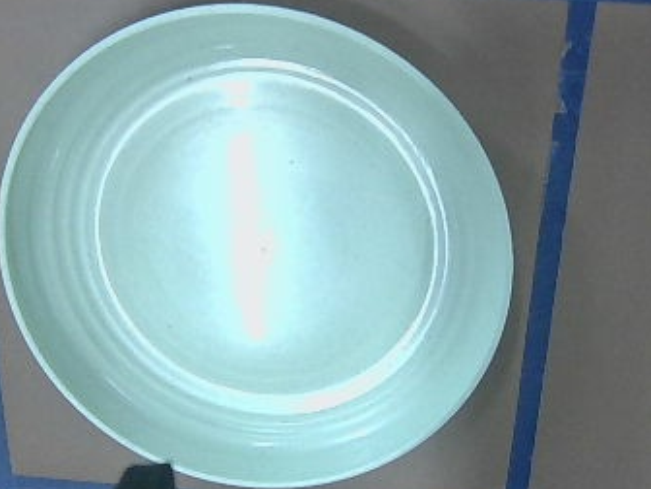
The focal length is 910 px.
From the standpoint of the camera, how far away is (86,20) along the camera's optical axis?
34.7 centimetres

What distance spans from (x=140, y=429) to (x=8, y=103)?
0.14 meters

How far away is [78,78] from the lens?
1.091 ft

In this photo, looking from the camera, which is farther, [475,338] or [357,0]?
[475,338]

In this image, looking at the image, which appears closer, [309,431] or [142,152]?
[142,152]

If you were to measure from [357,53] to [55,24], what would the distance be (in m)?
0.12

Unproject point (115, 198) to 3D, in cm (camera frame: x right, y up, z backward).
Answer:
(-8.2, 1.8, -36.3)

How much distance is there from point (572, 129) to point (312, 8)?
0.11m

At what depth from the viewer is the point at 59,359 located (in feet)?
1.24

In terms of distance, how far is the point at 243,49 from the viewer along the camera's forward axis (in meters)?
0.33

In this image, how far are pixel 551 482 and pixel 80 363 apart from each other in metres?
0.21

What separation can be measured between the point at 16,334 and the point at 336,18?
196mm

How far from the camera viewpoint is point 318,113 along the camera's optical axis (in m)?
0.34

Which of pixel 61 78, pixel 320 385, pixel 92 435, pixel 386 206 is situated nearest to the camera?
pixel 61 78

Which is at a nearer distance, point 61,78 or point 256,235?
point 61,78

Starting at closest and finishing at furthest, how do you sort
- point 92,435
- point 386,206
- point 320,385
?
point 386,206, point 320,385, point 92,435

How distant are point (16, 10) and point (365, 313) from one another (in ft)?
0.58

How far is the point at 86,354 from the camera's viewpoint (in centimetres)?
38.1

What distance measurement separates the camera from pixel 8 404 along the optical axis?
0.41 metres

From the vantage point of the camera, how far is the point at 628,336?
1.202 feet

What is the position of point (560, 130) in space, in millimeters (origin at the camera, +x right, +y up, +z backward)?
(89, 43, -339)

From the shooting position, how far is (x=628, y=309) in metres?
0.36

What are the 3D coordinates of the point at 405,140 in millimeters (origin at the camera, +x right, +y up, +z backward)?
(30, 39, -337)
